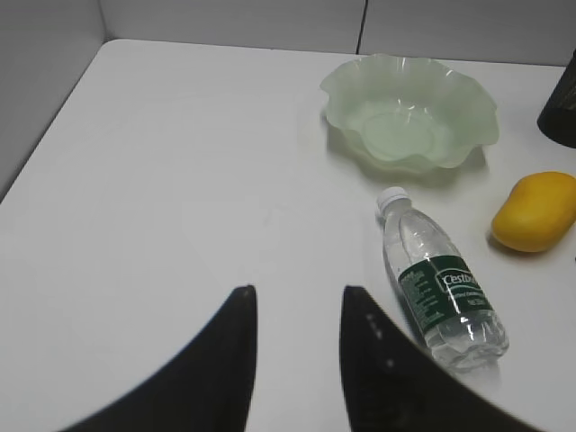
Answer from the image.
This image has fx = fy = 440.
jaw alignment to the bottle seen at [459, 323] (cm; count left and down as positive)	[-13, 14]
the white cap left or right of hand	right
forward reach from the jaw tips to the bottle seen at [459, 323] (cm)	19
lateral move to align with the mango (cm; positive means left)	-23
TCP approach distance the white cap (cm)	32
